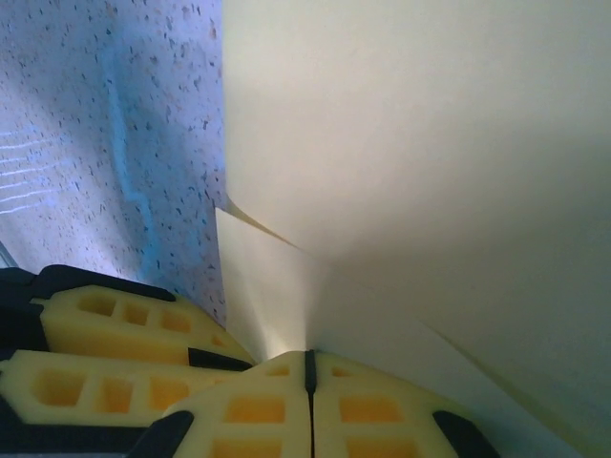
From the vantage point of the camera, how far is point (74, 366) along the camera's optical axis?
0.085 metres

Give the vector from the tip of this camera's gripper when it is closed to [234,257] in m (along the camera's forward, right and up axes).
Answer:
(0.010, -0.021, 0.028)

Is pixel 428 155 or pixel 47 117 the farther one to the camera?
pixel 47 117

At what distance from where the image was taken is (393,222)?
65mm

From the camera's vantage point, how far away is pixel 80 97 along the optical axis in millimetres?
140

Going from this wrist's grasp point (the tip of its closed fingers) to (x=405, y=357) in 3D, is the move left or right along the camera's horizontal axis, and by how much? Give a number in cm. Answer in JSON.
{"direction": "right", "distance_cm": 1.8}

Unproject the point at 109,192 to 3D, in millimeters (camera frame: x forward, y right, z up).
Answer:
(152, -81, 17)

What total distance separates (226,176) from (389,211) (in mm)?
46

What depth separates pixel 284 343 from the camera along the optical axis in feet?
0.329

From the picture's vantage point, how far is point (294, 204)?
0.080 m

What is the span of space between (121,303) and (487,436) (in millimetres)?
101

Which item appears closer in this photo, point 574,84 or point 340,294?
point 574,84

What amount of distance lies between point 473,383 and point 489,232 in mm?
27

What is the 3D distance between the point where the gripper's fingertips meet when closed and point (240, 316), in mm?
30

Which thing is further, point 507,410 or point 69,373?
point 69,373

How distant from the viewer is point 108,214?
0.161 metres

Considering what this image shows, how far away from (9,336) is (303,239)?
80mm

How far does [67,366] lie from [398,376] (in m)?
0.074

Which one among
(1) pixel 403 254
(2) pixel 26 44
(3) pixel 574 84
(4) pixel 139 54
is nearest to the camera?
(3) pixel 574 84

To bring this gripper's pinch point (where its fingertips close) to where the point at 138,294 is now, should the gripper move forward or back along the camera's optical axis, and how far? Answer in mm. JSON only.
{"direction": "forward", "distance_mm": 28}

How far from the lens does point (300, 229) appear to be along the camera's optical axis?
3.21 inches

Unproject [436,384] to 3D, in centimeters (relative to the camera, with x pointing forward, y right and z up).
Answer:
(6.9, 2.4, -2.8)

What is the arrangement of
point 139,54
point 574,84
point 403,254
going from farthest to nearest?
point 139,54
point 403,254
point 574,84

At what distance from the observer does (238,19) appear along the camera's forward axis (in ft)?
0.242

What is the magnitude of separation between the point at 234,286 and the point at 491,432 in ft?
0.234

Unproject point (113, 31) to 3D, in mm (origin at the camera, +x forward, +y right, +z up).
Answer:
(108, -57, 59)

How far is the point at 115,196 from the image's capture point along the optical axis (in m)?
0.149
